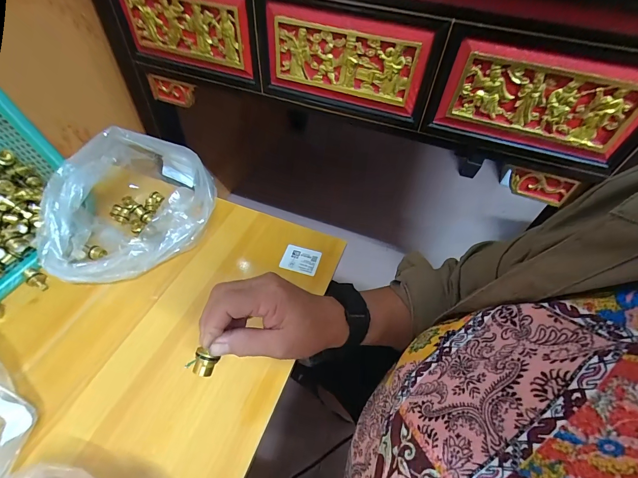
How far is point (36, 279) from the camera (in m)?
0.435
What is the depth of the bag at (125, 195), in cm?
48.2
